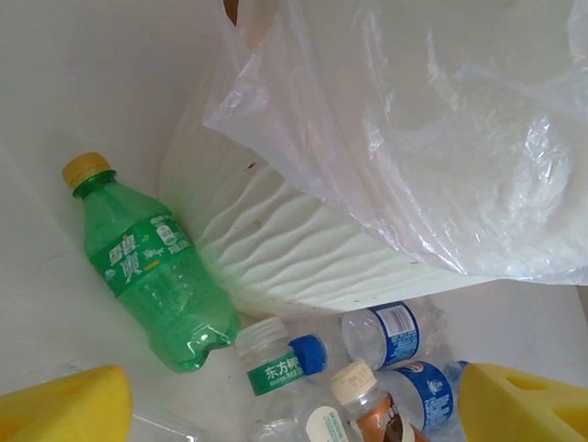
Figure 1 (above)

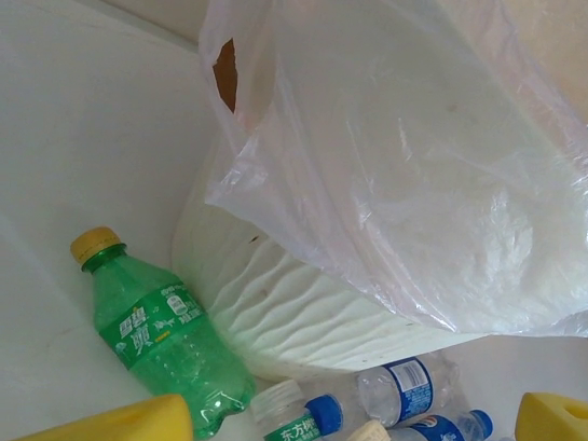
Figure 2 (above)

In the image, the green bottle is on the left.
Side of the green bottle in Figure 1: left.
